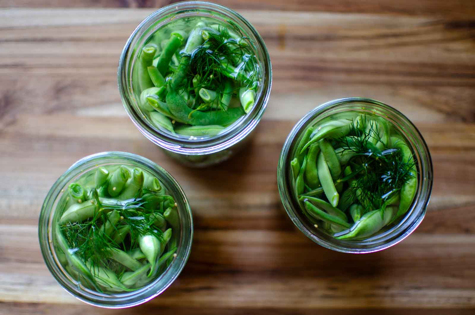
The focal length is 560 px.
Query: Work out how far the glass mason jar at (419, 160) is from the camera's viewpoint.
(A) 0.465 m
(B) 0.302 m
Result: (B) 0.302 m
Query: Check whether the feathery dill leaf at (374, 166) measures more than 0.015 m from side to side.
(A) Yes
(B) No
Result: (A) Yes
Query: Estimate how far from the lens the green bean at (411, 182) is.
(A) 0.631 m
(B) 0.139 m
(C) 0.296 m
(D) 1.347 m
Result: (C) 0.296 m
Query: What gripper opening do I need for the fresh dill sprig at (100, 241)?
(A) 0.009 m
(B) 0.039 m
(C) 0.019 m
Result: (B) 0.039 m
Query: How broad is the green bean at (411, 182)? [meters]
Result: 0.009 m
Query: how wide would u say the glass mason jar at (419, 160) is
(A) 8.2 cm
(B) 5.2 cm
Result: (A) 8.2 cm
